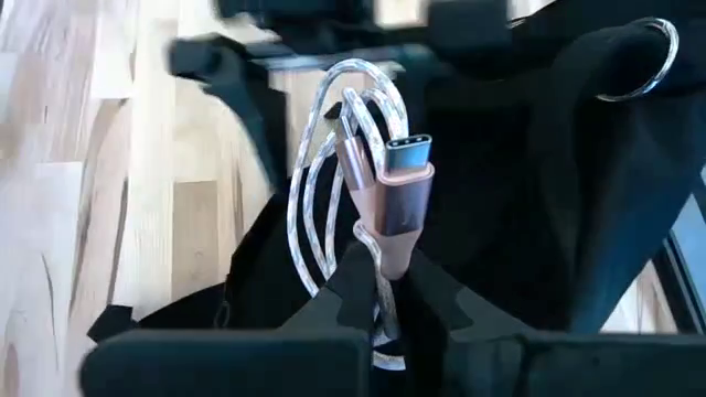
Estimate, in the real 3D scene, the distance from the point at (189, 25) to the point at (132, 302).
(A) 17 cm
(B) 9 cm
(C) 31 cm
(D) 57 cm
(C) 31 cm
What's the depth to the point at (132, 302)?
(A) 33 cm
(B) 19 cm
(A) 33 cm
How far from the camera would you say the point at (145, 210) is?
(A) 35 cm
(B) 24 cm
(A) 35 cm
